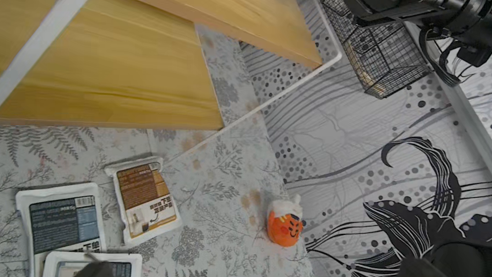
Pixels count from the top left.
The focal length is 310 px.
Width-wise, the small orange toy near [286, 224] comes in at 7.5 cm.
